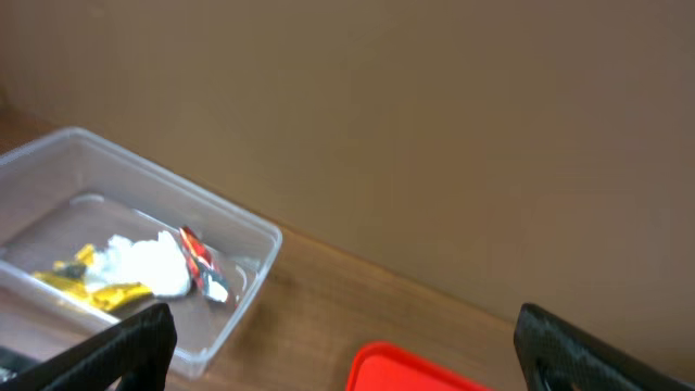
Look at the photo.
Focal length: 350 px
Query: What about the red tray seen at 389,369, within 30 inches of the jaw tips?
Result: Yep
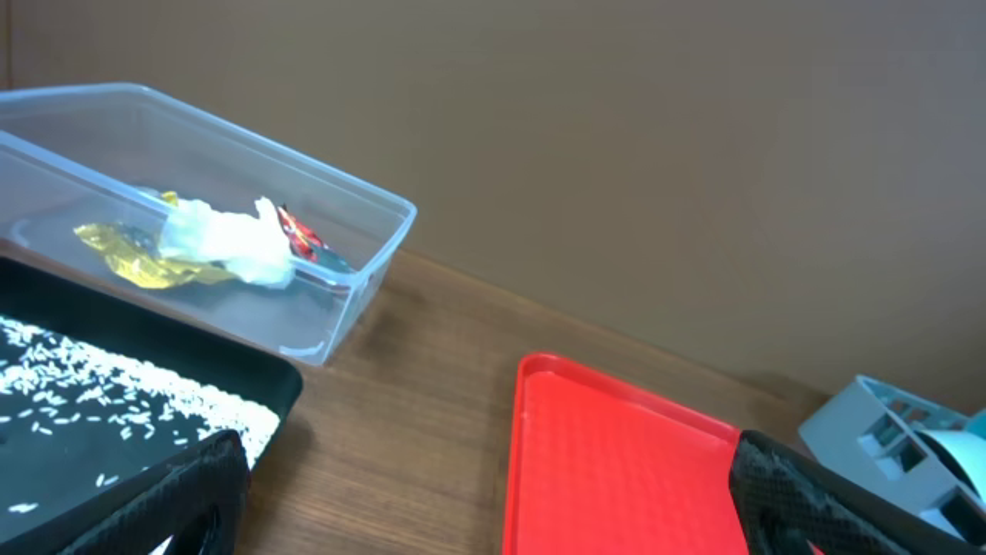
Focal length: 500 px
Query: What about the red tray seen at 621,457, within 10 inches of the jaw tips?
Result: Nope
